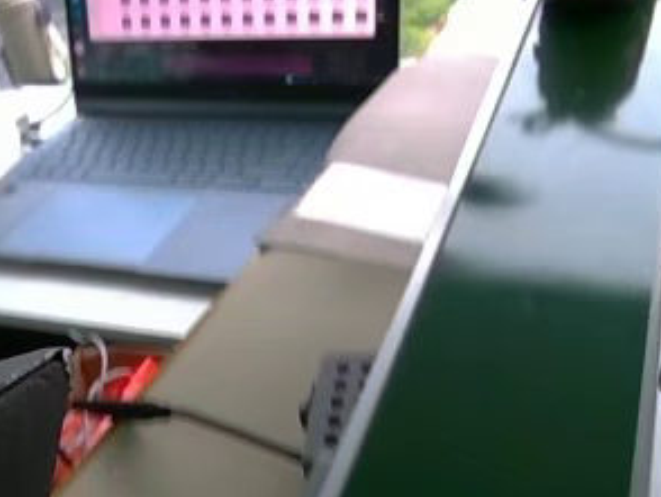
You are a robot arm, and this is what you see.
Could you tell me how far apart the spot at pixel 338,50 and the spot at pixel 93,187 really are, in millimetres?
244
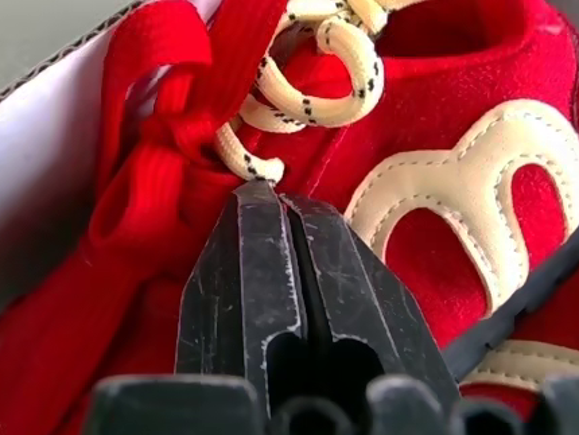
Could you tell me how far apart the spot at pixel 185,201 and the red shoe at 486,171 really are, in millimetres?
59
